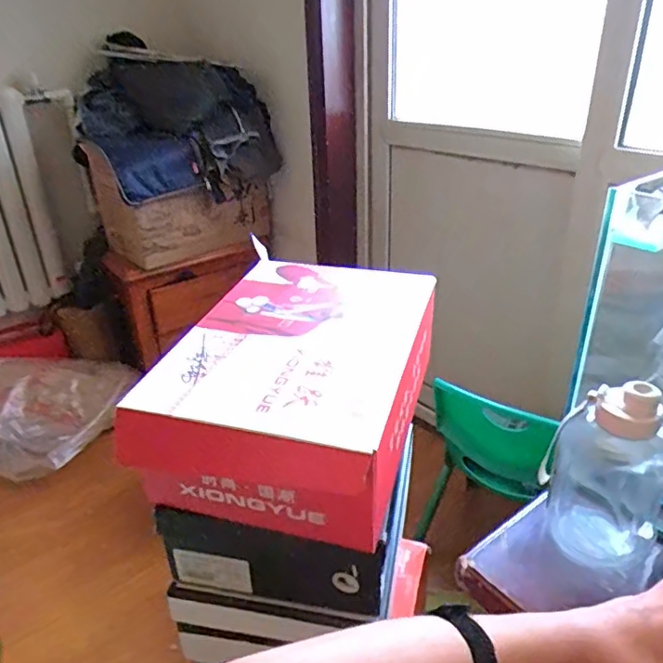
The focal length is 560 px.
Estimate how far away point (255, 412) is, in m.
0.539
